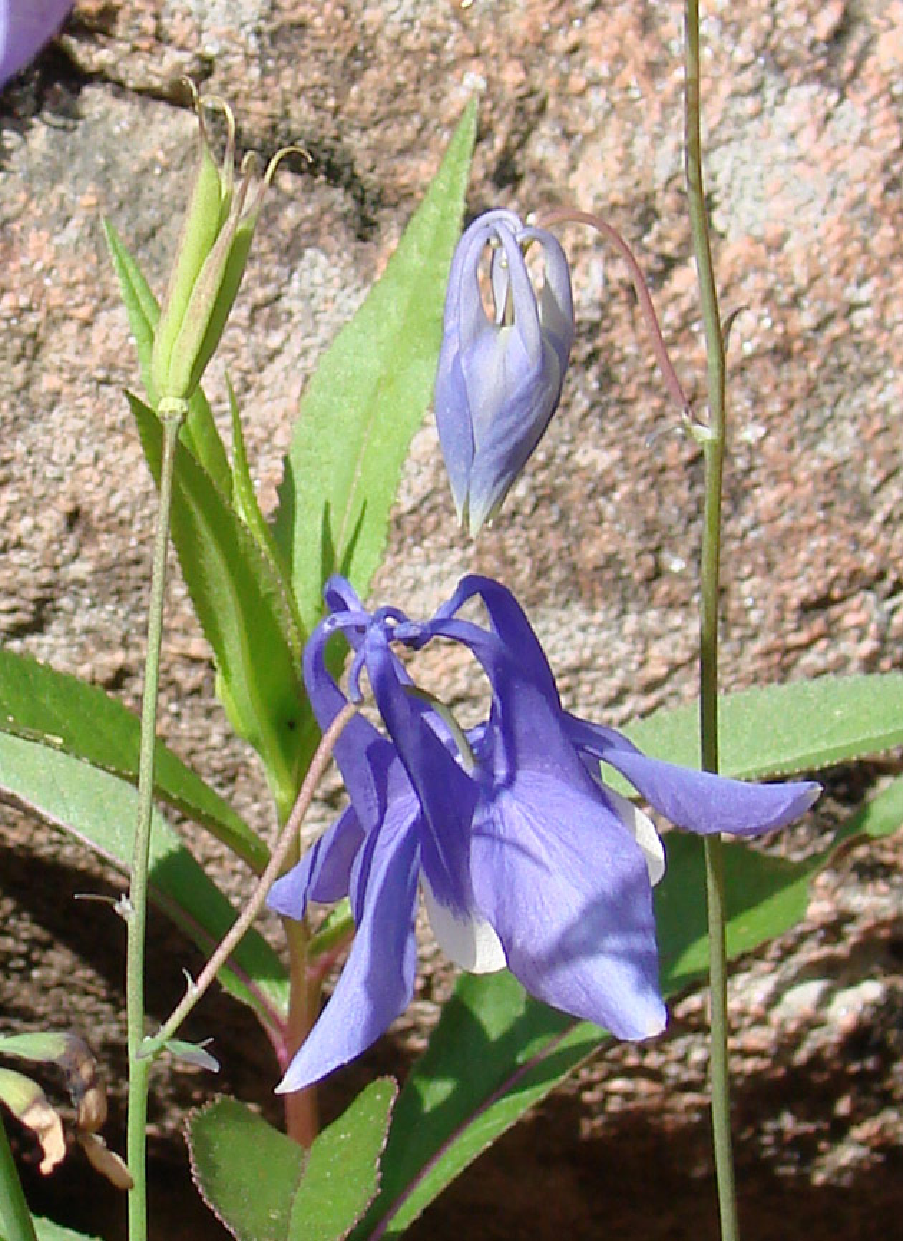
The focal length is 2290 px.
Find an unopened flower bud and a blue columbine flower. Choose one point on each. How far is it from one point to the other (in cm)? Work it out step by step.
Unopened flower bud: at (499, 360), depth ≈ 17.8 cm
Blue columbine flower: at (493, 830), depth ≈ 17.2 cm
Gap in the image plane ≈ 3.6 cm
Depth gap = 17.8 - 17.2 = 0.6 cm
Distance = sqrt(gap in the image plane^2 + depth gap^2) = sqrt(3.6^2 + 0.6^2) = 3.6 cm
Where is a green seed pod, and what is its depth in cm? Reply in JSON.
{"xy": [207, 265], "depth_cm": 18.1}
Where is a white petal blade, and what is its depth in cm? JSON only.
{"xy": [465, 937], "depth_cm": 17.6}
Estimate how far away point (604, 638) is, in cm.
25.4
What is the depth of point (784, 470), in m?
0.252
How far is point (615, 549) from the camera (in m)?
0.254
